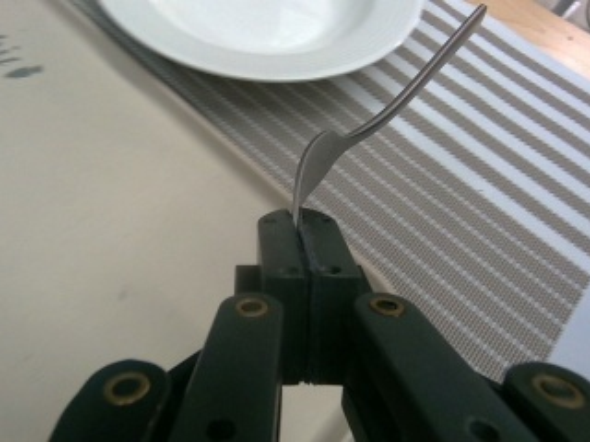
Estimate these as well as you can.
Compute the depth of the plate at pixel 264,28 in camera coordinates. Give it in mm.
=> I'd estimate 261 millimetres.
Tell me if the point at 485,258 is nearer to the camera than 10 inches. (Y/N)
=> Y
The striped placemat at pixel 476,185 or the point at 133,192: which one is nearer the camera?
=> Going with the point at 133,192.
